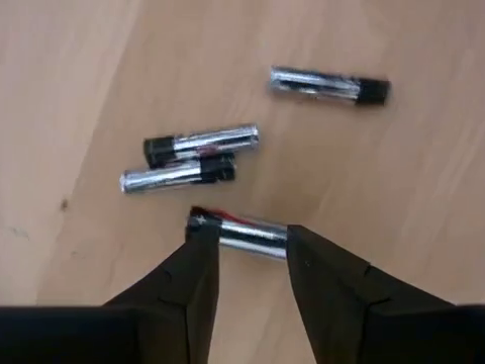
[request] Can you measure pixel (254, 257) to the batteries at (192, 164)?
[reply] 4.4 centimetres
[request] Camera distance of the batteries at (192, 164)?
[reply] 11.9 centimetres
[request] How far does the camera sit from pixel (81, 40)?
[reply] 12.3 centimetres
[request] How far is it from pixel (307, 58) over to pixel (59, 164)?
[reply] 10.5 centimetres
